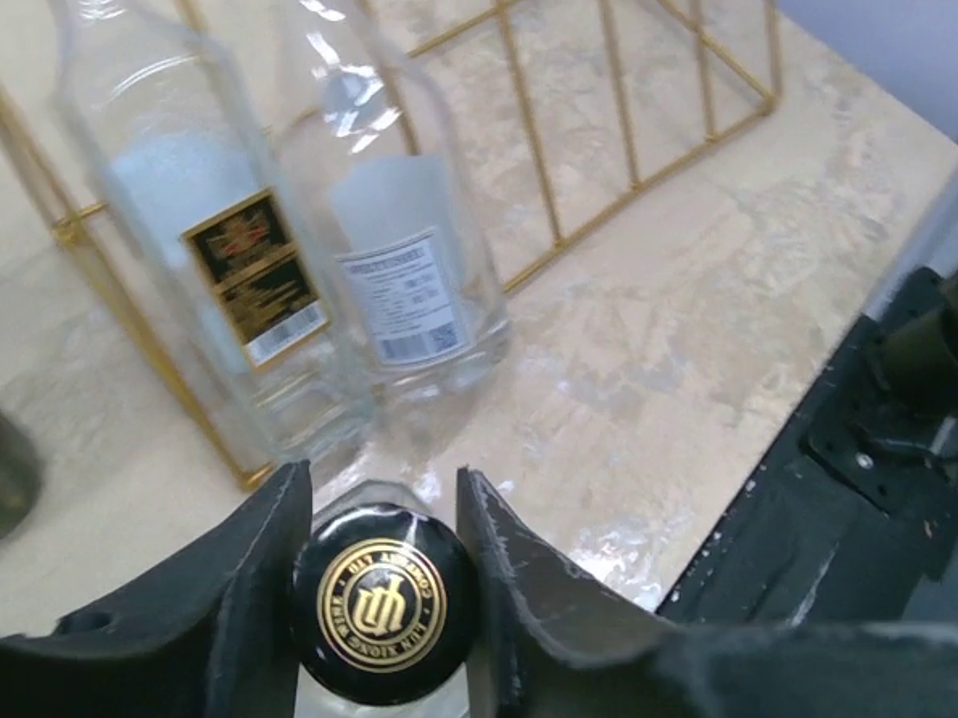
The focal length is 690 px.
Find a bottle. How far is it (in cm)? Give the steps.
Pixel: (158, 116)
Endpoints: (136, 245), (279, 176)
Size in the image = sqrt((279 - 136)^2 + (245 - 176)^2) = 159 px
True size: about 6.4 cm
Distance from the camera = focal length * true size / size in the image = 690 * 6.4 / 159 = 27.8 cm
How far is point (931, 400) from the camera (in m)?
0.430
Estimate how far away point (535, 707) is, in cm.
6.6
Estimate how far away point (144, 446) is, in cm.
37.2
